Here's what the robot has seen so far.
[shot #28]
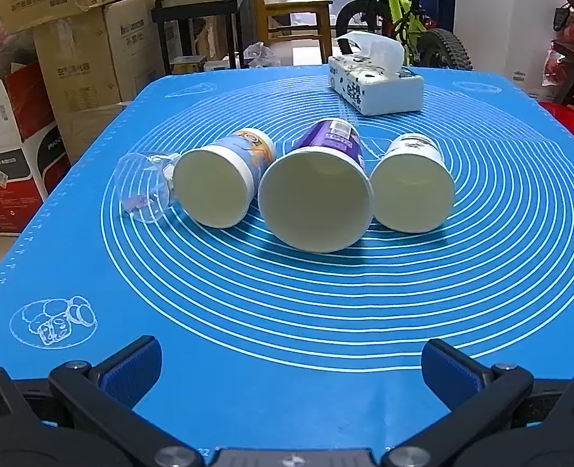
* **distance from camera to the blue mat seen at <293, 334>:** 240 millimetres
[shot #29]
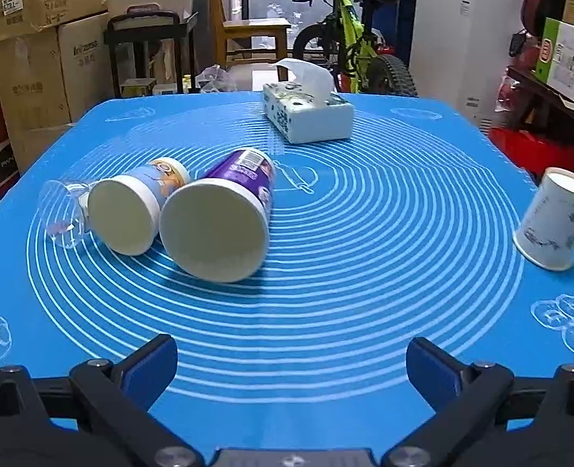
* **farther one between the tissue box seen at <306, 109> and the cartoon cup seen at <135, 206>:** the tissue box
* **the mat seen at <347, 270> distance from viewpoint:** 311 millimetres
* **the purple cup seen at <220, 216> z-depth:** 269 millimetres
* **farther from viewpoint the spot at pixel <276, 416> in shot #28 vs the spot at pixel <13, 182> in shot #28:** the spot at pixel <13, 182> in shot #28
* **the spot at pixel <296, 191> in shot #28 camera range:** 272 millimetres
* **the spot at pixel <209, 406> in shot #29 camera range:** 213 millimetres
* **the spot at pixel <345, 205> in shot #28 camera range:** 270 millimetres
